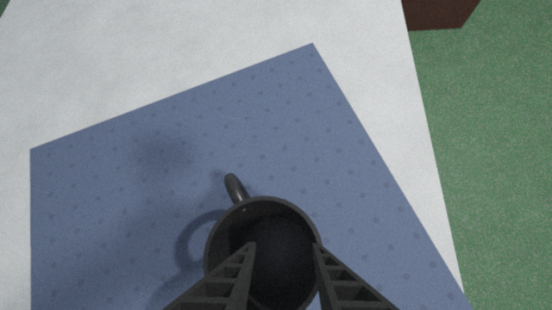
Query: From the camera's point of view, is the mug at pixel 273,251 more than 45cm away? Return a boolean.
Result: False
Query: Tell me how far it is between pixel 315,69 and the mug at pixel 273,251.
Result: 22.2cm
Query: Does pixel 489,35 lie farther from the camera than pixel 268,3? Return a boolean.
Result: True
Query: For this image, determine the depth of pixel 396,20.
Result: 34.0cm
